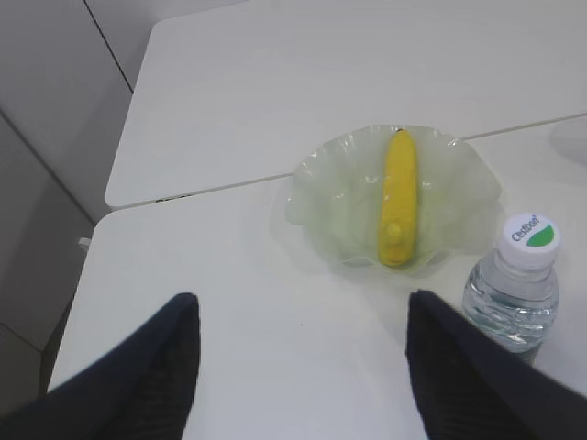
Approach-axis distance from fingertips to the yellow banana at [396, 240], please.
258mm more.
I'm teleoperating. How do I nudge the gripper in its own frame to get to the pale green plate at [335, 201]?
It's 44mm to the right, 112mm down and 404mm forward.
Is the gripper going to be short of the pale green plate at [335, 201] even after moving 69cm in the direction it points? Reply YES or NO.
NO
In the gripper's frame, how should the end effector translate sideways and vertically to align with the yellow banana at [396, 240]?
Aligning the claw with the yellow banana at [396, 240] in the gripper frame takes 85mm to the right and 94mm down.
